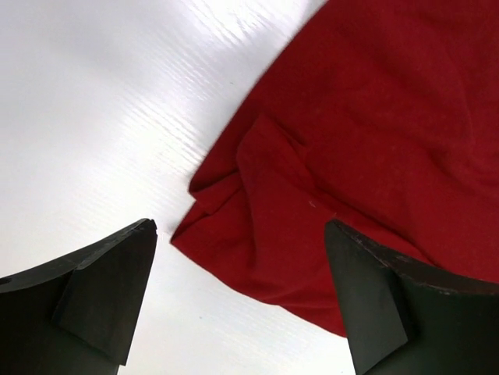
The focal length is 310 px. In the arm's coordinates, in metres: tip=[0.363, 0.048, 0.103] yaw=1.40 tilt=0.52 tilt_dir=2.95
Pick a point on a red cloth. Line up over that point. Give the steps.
Red cloth: at (368, 129)
Going straight down, the gripper lands at: (242, 179)
Error right in the image: about 0.090 m
Error up in the image: about 0.032 m
Image right, in the arm's axes = (cos(yaw), sin(yaw)) = (cos(1.40), sin(1.40)) = (0.170, 0.985)
Image up, in the arm's axes = (-sin(yaw), cos(yaw)) = (-0.985, 0.170)
Move = error right * image right + error up * image up = 0.090 * (0.170, 0.985) + 0.032 * (-0.985, 0.170) = (-0.016, 0.094) m
Goal = tip + move = (0.363, 0.048) + (-0.016, 0.094) = (0.347, 0.142) m
Distance to move = sqrt((-0.016)^2 + 0.094^2) = 0.095 m
Lined up already (within 0.02 m)? 0.095 >= 0.02, so no
